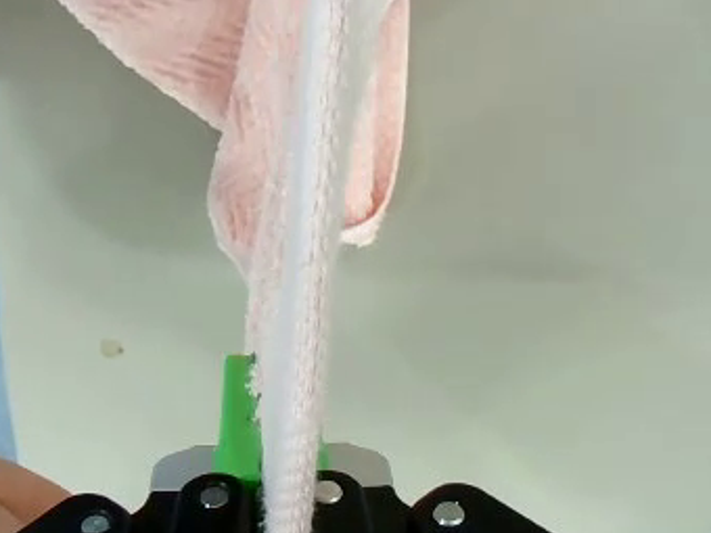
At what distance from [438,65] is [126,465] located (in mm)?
403

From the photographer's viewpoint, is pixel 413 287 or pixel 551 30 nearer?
pixel 551 30

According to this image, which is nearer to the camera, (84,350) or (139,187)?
(139,187)

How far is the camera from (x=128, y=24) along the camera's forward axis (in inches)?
17.90

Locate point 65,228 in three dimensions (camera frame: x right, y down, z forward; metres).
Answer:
(-0.211, -0.025, 0.525)

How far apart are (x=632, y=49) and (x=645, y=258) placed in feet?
0.446

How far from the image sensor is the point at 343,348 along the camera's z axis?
1.737ft

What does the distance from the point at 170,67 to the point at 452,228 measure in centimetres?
21.0

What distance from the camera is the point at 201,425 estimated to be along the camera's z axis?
570 mm

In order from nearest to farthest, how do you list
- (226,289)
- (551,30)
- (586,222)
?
1. (551,30)
2. (586,222)
3. (226,289)

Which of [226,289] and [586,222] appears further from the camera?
[226,289]

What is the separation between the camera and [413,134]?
468 millimetres

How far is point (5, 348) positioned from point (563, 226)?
1.441 ft

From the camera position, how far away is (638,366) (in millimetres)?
506

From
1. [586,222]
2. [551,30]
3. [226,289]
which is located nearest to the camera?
[551,30]

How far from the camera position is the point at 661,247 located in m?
0.473

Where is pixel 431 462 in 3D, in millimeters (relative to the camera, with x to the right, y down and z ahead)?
(58, 147, 555)

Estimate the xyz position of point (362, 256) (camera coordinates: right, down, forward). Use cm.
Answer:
(0.5, -0.7, 50.2)

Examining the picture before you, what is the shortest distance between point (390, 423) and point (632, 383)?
177 mm

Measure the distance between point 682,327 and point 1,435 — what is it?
175.2cm

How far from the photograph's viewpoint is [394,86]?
450 millimetres

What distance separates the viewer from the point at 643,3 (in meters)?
0.419

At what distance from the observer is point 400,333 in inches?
20.44
